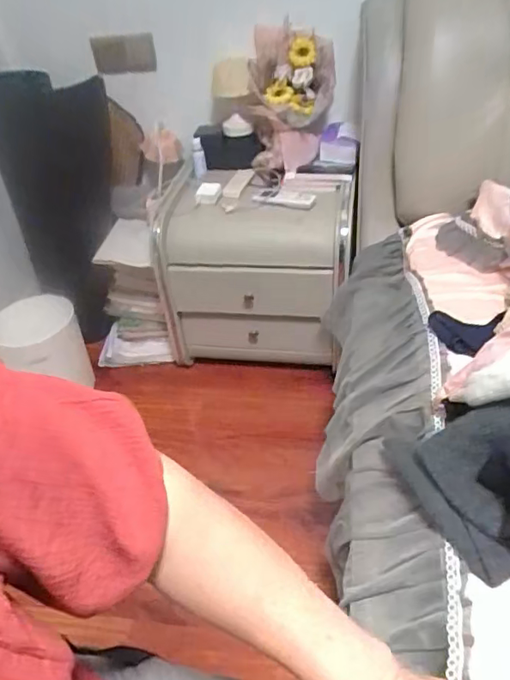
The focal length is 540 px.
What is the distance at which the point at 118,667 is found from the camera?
0.483m

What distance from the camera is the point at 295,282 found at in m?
1.289

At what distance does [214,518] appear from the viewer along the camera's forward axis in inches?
14.39

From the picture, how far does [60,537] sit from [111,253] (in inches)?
51.50

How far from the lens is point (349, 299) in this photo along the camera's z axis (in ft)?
4.129

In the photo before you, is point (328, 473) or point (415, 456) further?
point (328, 473)

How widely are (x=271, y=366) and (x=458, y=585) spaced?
943 mm

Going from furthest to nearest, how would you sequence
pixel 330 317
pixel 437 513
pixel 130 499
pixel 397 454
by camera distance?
pixel 330 317 → pixel 397 454 → pixel 437 513 → pixel 130 499

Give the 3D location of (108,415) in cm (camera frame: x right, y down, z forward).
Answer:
(-9.4, 4.8, 35.0)

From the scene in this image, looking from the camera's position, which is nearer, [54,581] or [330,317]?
[54,581]

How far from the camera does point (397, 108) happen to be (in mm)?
1311

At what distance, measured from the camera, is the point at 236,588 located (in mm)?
358

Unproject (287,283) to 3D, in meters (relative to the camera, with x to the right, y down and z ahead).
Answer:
(0.077, -0.134, 1.298)

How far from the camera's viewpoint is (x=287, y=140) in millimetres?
1516

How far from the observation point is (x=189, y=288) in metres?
1.348

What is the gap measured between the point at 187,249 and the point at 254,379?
42.2 centimetres

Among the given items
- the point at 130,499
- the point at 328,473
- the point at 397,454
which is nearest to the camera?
the point at 130,499

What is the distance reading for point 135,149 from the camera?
1.659m

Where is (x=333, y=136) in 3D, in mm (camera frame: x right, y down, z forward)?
(203, -527, 1406)

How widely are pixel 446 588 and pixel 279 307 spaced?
0.833m

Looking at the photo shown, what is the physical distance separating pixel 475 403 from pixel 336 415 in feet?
1.208

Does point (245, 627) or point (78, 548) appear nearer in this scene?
point (78, 548)

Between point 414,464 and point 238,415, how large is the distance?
74.9 centimetres
